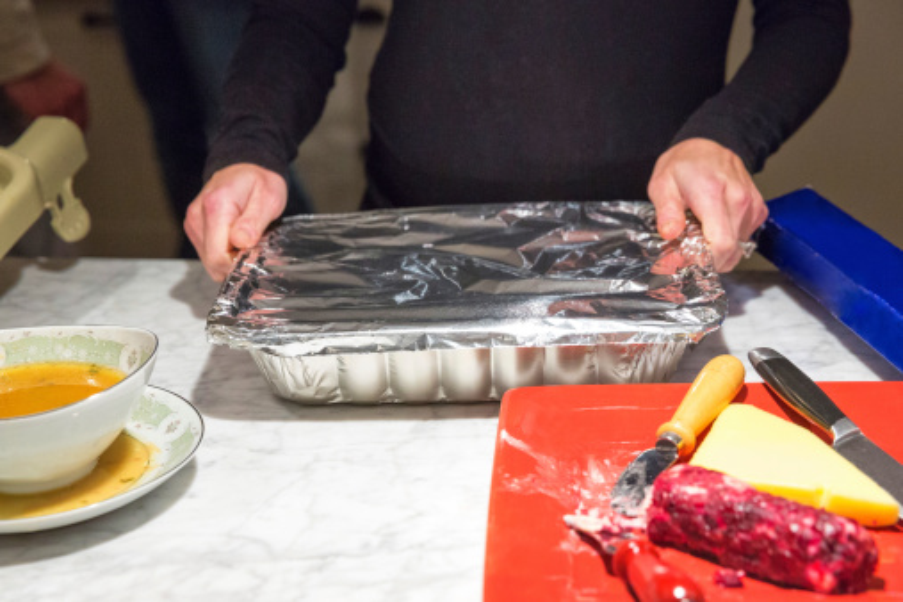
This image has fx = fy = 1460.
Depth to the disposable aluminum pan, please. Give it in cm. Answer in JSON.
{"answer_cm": 90.4}
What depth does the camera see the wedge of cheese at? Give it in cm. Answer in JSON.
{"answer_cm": 76.4}
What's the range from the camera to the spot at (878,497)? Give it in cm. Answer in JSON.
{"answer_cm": 74.3}
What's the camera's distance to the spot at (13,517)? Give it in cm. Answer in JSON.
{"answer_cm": 78.1}
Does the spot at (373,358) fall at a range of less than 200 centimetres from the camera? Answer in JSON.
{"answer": true}
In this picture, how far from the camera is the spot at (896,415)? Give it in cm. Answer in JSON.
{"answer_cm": 84.0}
